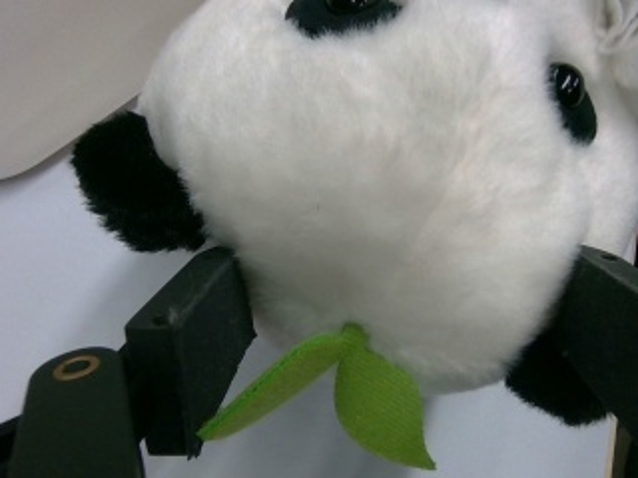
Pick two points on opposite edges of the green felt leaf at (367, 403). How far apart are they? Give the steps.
Real size ≈ 1.6 cm
Edge pixels: (338, 409), (418, 393)
Apparent size = sqrt((418 - 338)^2 + (409 - 393)^2) = 82 px
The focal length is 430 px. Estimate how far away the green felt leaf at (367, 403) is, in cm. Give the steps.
Depth = focal length * real size / apparent size = 430 * 1.6 / 82 = 8.4 cm
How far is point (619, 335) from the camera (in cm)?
7.2
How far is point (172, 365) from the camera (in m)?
0.065
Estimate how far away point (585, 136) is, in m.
0.086
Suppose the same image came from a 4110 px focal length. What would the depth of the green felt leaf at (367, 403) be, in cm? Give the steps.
Depth = focal length * real size / apparent size = 4110 * 1.6 / 82 = 80.2 cm
